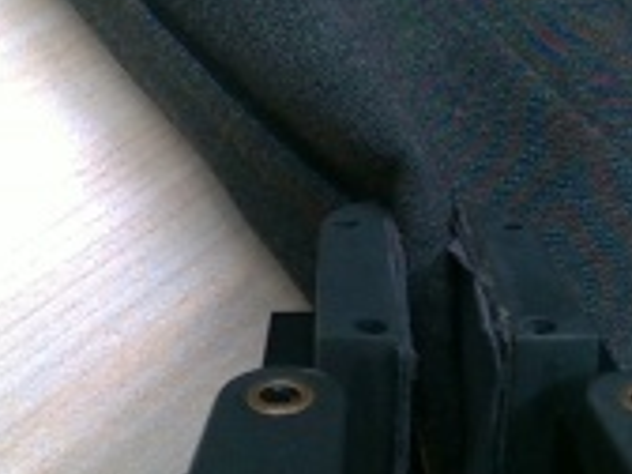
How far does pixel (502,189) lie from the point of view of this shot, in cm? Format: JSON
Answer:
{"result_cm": 13.3}
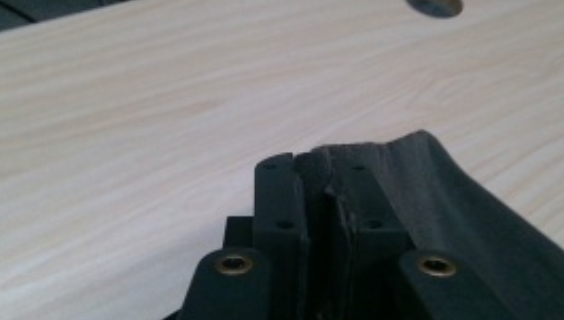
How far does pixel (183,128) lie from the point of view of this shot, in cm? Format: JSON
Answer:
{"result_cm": 27.7}
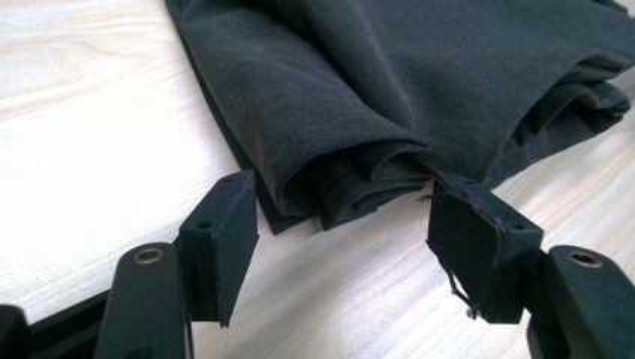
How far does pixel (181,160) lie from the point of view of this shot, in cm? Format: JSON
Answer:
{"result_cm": 13.9}
